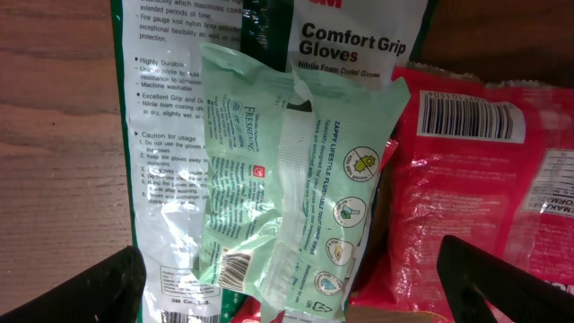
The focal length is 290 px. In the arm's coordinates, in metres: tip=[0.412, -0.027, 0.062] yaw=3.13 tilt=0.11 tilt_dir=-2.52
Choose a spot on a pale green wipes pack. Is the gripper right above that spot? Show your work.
Pale green wipes pack: pixel (287, 179)
Spot straight below the gripper: (278, 215)
Gap right in the picture ≈ 0.004 m
Gap up in the picture ≈ 0.017 m
Picture right, in the arm's axes = (cos(yaw), sin(yaw)) = (cos(3.13), sin(3.13)) = (-1.000, 0.012)
Picture up, in the arm's axes = (-sin(yaw), cos(yaw)) = (-0.012, -1.000)
Move = gap right × picture right + gap up × picture up = 0.004 × (-1.000, 0.012) + 0.017 × (-0.012, -1.000) = (-0.004, -0.017) m
New position = tip + move = (0.412, -0.027) + (-0.004, -0.017) = (0.408, -0.044) m
Distance to move = √((-0.004)² + (-0.017)²) = 0.017 m
Lined up (within 0.02 m)? 0.017 < 0.02, so yes
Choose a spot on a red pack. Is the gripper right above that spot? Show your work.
Red pack: pixel (474, 170)
Spot straight below the gripper: (278, 215)
Gap right in the picture ≈ 0.088 m
Gap up in the picture ≈ 0.016 m
Picture right, in the arm's axes = (cos(yaw), sin(yaw)) = (cos(3.13), sin(3.13)) = (-1.000, 0.012)
Picture up, in the arm's axes = (-sin(yaw), cos(yaw)) = (-0.012, -1.000)
Move = gap right × picture right + gap up × picture up = 0.088 × (-1.000, 0.012) + 0.016 × (-0.012, -1.000) = (-0.088, -0.015) m
New position = tip + move = (0.412, -0.027) + (-0.088, -0.015) = (0.324, -0.042) m
Distance to move = √((-0.088)² + (-0.015)²) = 0.089 m
Lined up (within 0.02 m)? 0.089 ≥ 0.02, so no
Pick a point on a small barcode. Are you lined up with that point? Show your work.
Small barcode: pixel (235, 267)
Spot straight below the gripper: (278, 215)
Gap right in the picture ≈ -0.021 m
Gap up in the picture ≈ -0.034 m
Picture right, in the arm's axes = (cos(yaw), sin(yaw)) = (cos(3.13), sin(3.13)) = (-1.000, 0.012)
Picture up, in the arm's axes = (-sin(yaw), cos(yaw)) = (-0.012, -1.000)
Move = gap right × picture right + gap up × picture up = -0.021 × (-1.000, 0.012) + (-0.034) × (-0.012, -1.000) = (0.021, 0.034) m
New position = tip + move = (0.412, -0.027) + (0.021, 0.034) = (0.433, 0.007) m
Distance to move = √(0.021² + 0.034²) = 0.040 m
Lined up (within 0.02 m)? 0.040 ≥ 0.02, so no
